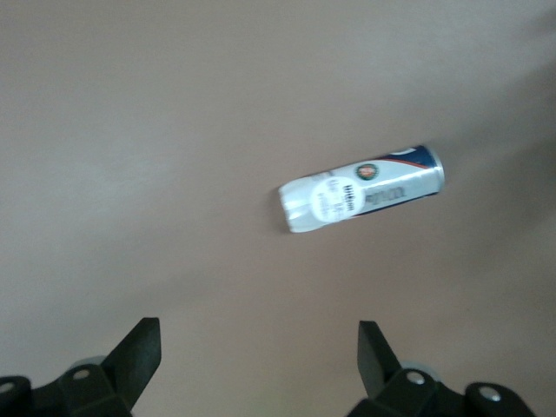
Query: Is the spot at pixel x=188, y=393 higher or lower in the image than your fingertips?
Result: lower
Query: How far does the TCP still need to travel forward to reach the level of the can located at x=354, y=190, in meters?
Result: 0.285
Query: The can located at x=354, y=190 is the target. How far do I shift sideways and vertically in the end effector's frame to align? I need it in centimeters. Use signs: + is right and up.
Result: (10.6, 6.6)
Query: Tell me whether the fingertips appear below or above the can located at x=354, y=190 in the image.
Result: below
